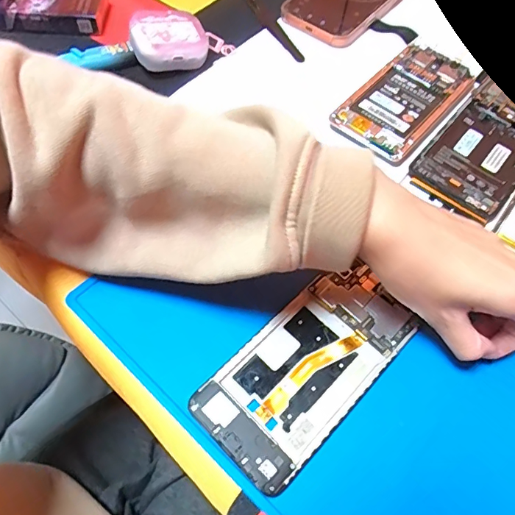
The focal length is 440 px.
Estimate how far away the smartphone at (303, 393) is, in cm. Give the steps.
Edges: (225, 451), (390, 296)
Physical size parallel to the image plane ≈ 13.9 cm
Apparent size = sqrt((390 - 225)^2 + (451 - 296)^2) = 226 px
Distance from the camera = focal length * physical size / apparent size = 440 * 13.9 / 226 = 27.1 cm
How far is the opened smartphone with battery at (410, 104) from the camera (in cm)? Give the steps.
Edges: (445, 55), (359, 145)
Physical size parallel to the image plane ≈ 10.8 cm
Apparent size = sqrt((445 - 359)^2 + (145 - 55)^2) = 124 px
Distance from the camera = focal length * physical size / apparent size = 440 * 10.8 / 124 = 38.3 cm
